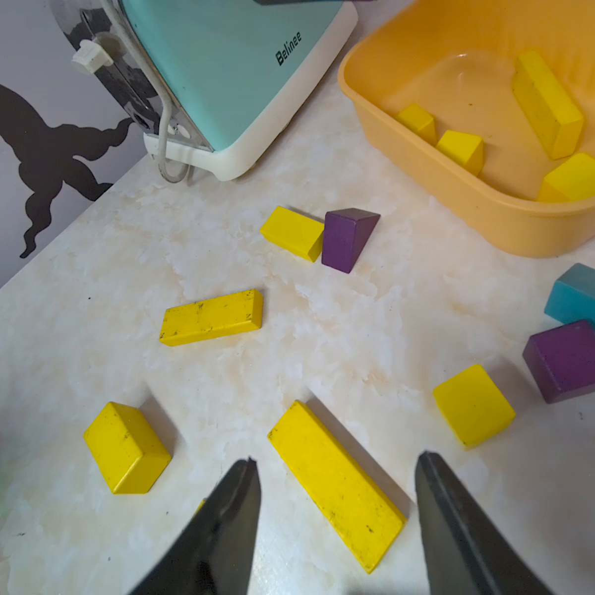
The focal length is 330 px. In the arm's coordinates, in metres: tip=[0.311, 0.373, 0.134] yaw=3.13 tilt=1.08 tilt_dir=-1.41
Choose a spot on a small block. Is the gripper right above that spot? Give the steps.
Small block: at (364, 515)
Where the gripper would land: (403, 500)
Offset right in the image ≈ -0.020 m
Offset up in the image ≈ -0.006 m
Image right, in the arm's axes = (cos(yaw), sin(yaw)) = (cos(3.13), sin(3.13)) = (-1.000, 0.012)
Image up, in the arm's axes = (-sin(yaw), cos(yaw)) = (-0.012, -1.000)
Move = offset right · image right + offset up · image up = -0.020 · (-1.000, 0.012) + (-0.006) · (-0.012, -1.000) = (0.020, 0.006) m
Goal = tip + move = (0.311, 0.373) + (0.020, 0.006) = (0.331, 0.379) m
Distance to move = √(0.020² + 0.006²) = 0.021 m
Lined up (within 0.02 m)? 0.021 ≥ 0.02, so no
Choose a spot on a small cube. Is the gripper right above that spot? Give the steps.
Small cube: at (572, 366)
Where the gripper would land: (403, 500)
Offset right in the image ≈ 0.094 m
Offset up in the image ≈ 0.052 m
Image right, in the arm's axes = (cos(yaw), sin(yaw)) = (cos(3.13), sin(3.13)) = (-1.000, 0.012)
Image up, in the arm's axes = (-sin(yaw), cos(yaw)) = (-0.012, -1.000)
Move = offset right · image right + offset up · image up = 0.094 · (-1.000, 0.012) + 0.052 · (-0.012, -1.000) = (-0.095, -0.051) m
Goal = tip + move = (0.311, 0.373) + (-0.095, -0.051) = (0.216, 0.322) m
Distance to move = √((-0.095)² + (-0.051)²) = 0.108 m
Lined up (within 0.02 m)? 0.108 ≥ 0.02, so no
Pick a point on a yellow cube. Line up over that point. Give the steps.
Yellow cube: at (132, 457)
Where the gripper would land: (403, 500)
Offset right in the image ≈ -0.175 m
Offset up in the image ≈ 0.023 m
Image right, in the arm's axes = (cos(yaw), sin(yaw)) = (cos(3.13), sin(3.13)) = (-1.000, 0.012)
Image up, in the arm's axes = (-sin(yaw), cos(yaw)) = (-0.012, -1.000)
Move = offset right · image right + offset up · image up = -0.175 · (-1.000, 0.012) + 0.023 · (-0.012, -1.000) = (0.175, -0.025) m
Goal = tip + move = (0.311, 0.373) + (0.175, -0.025) = (0.486, 0.348) m
Distance to move = √(0.175² + (-0.025)²) = 0.177 m
Lined up before the move (within 0.02 m)? 0.177 ≥ 0.02, so no
